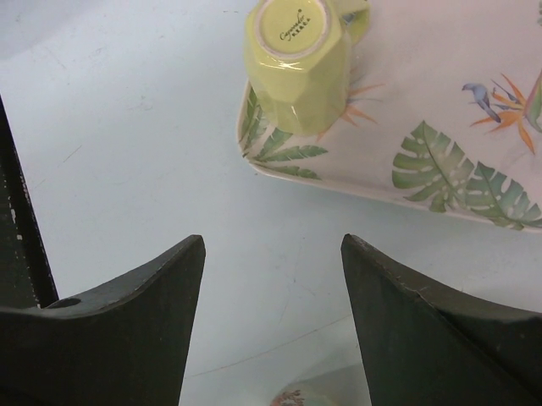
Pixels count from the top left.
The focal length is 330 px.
**Within 2 cm, is the end effector aimed at the yellow mug? True or false?**
false

**Along the approach direction, how far is the yellow mug past the fingertips, in centimetres?**
13.3 cm

**Is 50 cm more than the distance from the fingertips to the leaf-print tray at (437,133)? True or false?**
true

